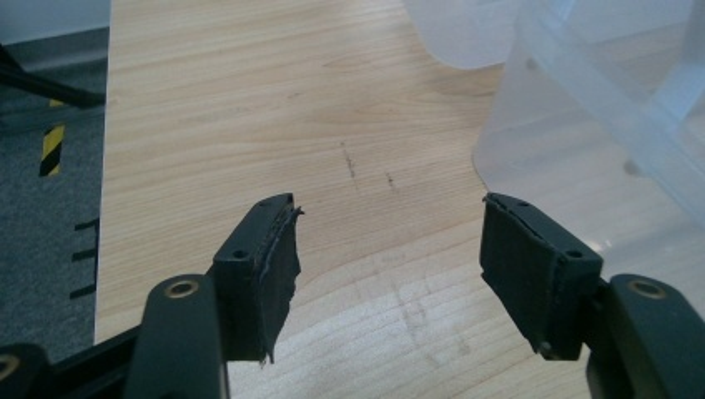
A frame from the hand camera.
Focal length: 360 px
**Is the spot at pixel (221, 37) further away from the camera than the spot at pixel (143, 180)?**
Yes

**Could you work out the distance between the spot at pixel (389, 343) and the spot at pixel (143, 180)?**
Roughly 176 mm.

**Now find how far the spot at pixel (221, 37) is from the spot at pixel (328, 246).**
They're about 215 mm apart.

